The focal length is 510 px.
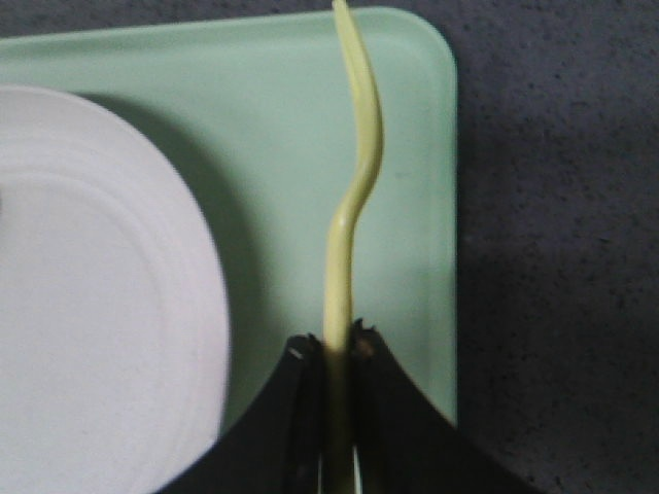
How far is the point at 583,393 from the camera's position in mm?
178

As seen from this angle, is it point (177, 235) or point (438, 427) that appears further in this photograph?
point (177, 235)

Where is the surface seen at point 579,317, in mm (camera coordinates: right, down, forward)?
(90, 29, 182)

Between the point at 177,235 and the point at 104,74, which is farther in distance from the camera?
the point at 104,74

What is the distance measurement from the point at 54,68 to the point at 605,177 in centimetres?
23.8

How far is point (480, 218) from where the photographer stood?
194mm

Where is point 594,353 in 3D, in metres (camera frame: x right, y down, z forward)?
(0.094, 0.042, 0.179)

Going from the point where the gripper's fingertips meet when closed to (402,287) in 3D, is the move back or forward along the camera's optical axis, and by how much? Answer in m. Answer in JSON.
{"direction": "forward", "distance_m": 0.075}

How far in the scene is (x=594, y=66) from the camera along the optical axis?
0.647ft

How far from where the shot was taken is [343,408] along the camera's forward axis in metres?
0.10

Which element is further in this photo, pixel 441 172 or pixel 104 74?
pixel 104 74

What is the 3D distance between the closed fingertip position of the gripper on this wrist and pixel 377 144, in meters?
0.05

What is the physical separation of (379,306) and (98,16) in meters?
0.18

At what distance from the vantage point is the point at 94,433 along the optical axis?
0.659 feet

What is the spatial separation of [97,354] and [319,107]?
0.14m

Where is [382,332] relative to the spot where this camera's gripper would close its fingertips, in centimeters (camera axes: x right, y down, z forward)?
(1.8, 0.5, 7.4)

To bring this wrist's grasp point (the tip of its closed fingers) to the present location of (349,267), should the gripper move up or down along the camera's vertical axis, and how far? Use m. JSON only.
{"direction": "up", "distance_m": 0.025}

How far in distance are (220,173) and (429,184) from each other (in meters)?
0.09

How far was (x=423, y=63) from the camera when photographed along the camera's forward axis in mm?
203

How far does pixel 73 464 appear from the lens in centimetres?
20.0

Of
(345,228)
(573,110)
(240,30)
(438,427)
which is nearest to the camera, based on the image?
(438,427)

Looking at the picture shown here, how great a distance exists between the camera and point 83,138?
20.7 centimetres

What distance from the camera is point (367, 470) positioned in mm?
65

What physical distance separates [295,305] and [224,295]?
3.5cm

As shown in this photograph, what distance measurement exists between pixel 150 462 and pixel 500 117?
0.19 m

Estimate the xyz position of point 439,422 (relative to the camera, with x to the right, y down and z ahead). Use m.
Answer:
(0.017, 0.029, 0.078)

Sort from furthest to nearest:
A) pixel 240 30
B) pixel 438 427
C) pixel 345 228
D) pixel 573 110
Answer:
pixel 240 30 > pixel 573 110 > pixel 345 228 > pixel 438 427
